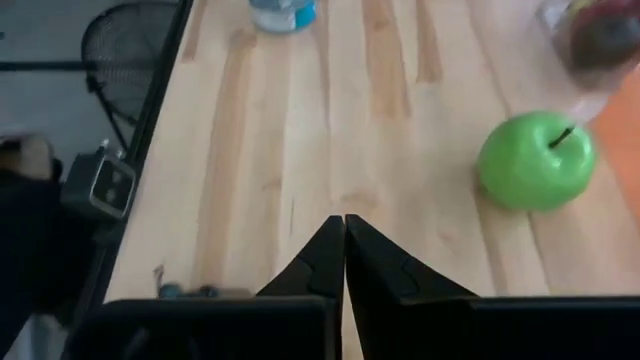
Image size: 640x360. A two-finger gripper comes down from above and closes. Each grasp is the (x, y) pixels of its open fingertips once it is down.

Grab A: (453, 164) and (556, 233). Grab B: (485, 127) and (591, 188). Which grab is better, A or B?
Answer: B

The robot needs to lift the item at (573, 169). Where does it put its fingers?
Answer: [[487, 126], [583, 201]]

